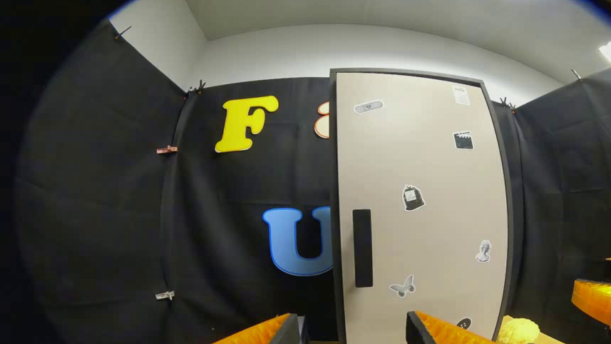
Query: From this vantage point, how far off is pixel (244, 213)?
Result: The camera is 90.5 centimeters from pixel (244, 213).
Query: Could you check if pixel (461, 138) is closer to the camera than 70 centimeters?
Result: yes
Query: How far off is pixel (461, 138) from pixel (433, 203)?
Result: The distance is about 17.8 centimeters.
